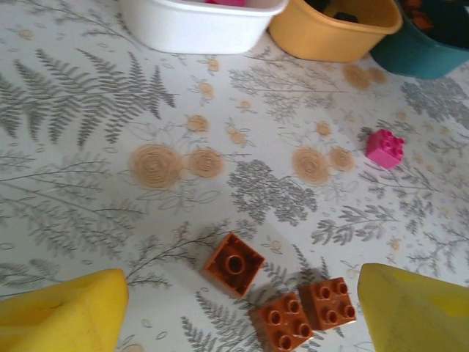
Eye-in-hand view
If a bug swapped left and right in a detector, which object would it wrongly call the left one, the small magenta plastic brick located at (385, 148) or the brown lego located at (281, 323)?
The small magenta plastic brick.

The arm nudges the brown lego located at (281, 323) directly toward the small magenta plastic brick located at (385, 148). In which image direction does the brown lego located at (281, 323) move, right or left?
Right.

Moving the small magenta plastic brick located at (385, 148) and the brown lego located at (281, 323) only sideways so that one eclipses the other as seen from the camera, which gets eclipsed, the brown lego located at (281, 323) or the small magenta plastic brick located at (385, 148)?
The small magenta plastic brick.

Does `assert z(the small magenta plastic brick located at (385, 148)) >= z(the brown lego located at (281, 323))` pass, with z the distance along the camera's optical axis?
Yes.

